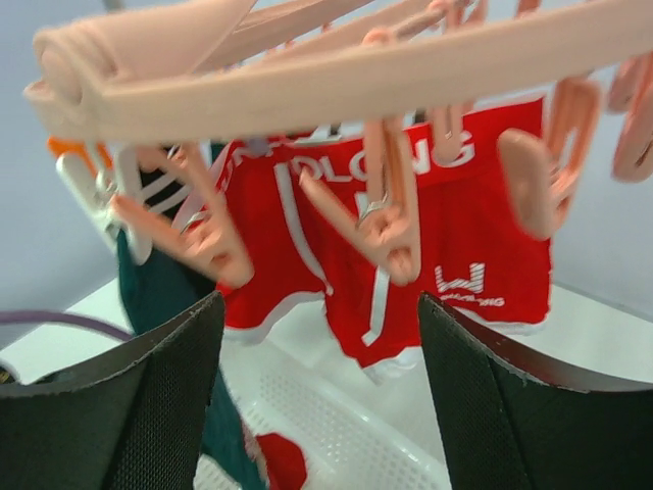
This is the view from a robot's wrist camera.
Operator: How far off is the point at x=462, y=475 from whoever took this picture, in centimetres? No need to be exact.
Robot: About 10 centimetres.
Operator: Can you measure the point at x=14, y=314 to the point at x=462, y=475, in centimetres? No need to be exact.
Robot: Straight line: 83 centimetres.
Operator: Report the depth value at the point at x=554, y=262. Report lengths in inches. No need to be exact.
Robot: Close to 25 inches.
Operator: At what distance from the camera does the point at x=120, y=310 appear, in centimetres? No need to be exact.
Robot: 68 centimetres or so.
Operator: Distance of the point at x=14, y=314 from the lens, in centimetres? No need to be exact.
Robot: About 70 centimetres.
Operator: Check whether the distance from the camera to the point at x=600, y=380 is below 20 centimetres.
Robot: Yes.
